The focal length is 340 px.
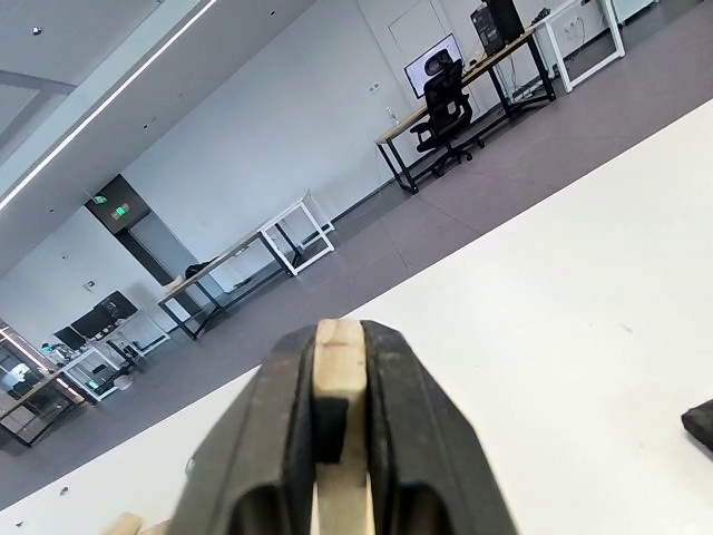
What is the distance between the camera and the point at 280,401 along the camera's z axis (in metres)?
0.063

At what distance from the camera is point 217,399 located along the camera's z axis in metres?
0.447

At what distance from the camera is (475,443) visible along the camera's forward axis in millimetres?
58

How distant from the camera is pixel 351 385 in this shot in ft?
0.229

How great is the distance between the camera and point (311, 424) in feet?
0.231

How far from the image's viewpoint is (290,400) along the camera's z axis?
0.064 m

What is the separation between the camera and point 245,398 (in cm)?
6.6

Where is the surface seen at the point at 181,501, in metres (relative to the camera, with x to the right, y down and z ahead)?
(-0.026, 0.032, 0.052)

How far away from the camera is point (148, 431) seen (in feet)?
1.618

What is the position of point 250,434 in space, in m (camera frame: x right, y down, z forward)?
(-0.018, 0.025, 0.058)

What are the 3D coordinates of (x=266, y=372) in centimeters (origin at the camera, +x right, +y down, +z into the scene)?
(-1.8, 1.7, 7.1)

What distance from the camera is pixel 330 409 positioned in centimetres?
7.0
